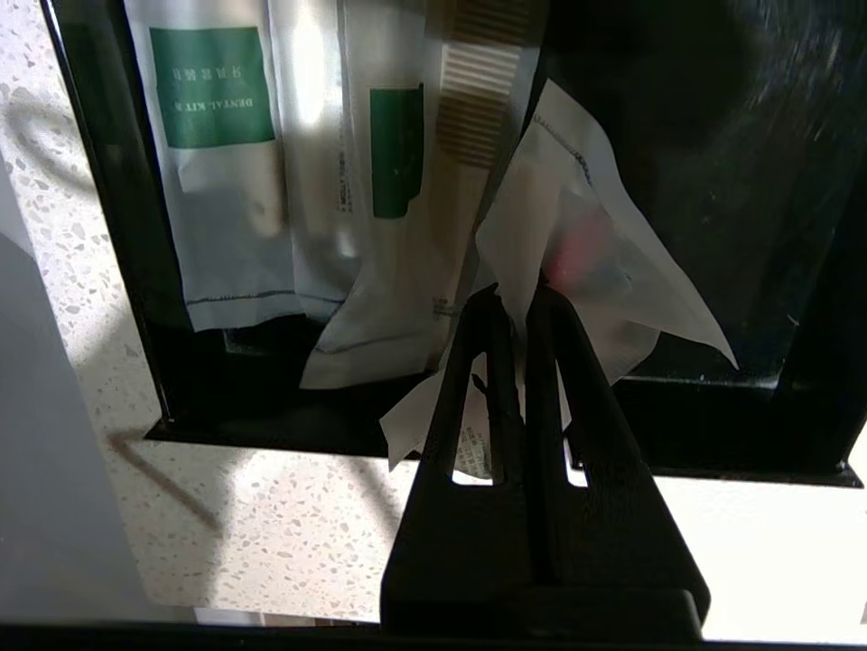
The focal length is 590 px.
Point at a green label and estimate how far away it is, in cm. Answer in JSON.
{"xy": [213, 90], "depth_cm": 15.0}
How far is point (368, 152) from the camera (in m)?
0.138
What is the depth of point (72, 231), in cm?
20.5
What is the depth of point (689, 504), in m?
0.245
